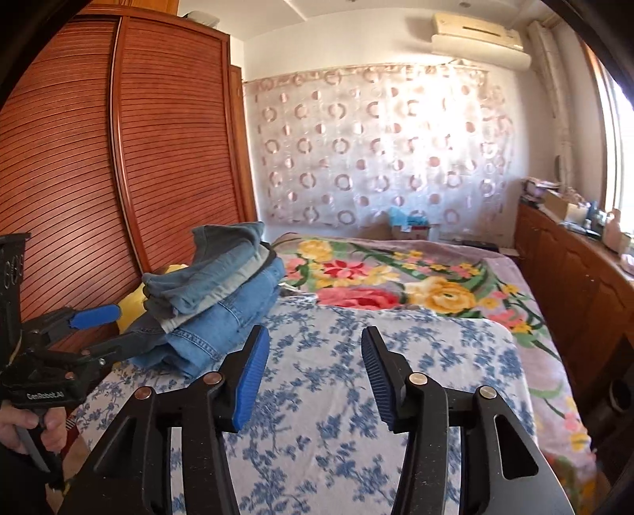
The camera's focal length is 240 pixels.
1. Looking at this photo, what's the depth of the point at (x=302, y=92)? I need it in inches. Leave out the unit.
68.3
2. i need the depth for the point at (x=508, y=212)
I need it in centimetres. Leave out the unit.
157.6
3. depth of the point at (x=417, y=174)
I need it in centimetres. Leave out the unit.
175.0
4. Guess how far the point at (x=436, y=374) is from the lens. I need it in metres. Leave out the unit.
0.298
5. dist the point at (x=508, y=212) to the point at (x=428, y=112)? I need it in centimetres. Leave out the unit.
105.1
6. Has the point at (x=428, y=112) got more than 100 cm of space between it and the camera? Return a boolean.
true
